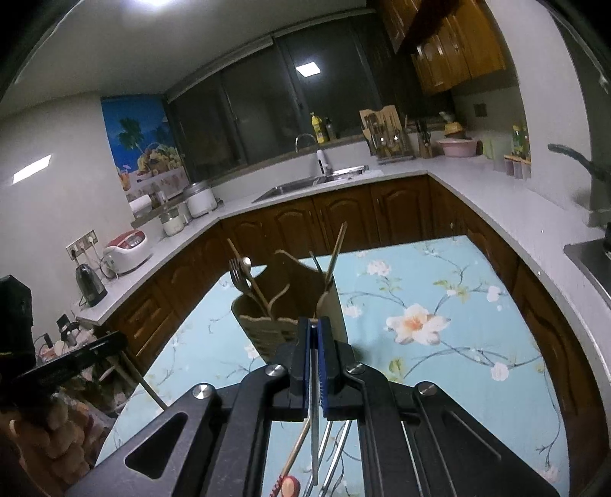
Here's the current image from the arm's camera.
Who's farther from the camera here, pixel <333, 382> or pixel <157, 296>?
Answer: Probably pixel <157, 296>.
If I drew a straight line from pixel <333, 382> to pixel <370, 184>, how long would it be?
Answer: 1.35m or so.
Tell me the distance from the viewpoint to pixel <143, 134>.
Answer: Roughly 1.54m from the viewpoint.
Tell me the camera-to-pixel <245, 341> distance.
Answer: It's roughly 0.46m from the lens.
